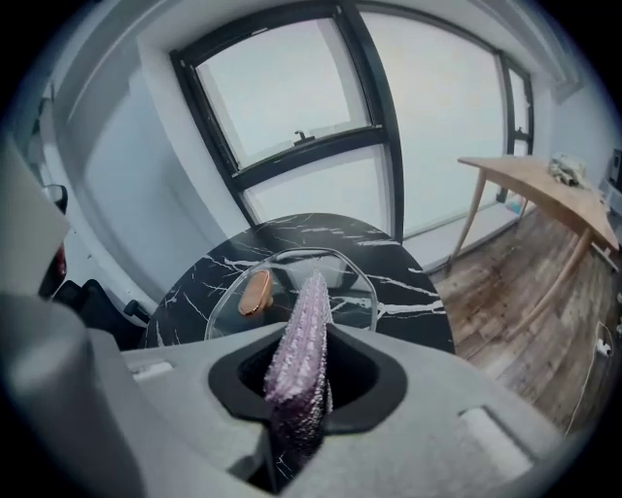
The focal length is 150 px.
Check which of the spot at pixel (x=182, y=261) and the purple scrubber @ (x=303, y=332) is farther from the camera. My answer is the spot at pixel (x=182, y=261).
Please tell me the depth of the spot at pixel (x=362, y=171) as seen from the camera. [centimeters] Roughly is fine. It's 81cm away.
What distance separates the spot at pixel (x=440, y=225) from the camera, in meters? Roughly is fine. The camera is 1.09m from the spot at pixel (x=440, y=225).
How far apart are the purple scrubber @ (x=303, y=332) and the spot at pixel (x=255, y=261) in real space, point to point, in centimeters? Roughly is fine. Looks like 33cm.
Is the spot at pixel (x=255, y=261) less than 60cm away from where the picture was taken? yes
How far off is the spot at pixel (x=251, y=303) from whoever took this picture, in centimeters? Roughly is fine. 17cm, roughly.
